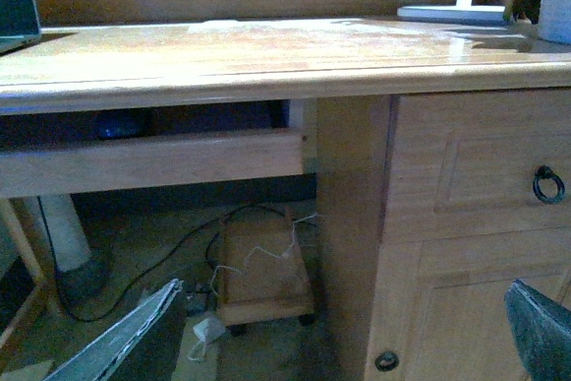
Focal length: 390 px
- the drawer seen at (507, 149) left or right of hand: right
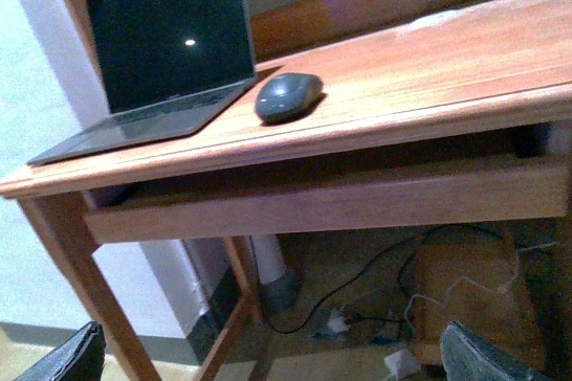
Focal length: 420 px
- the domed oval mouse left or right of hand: right
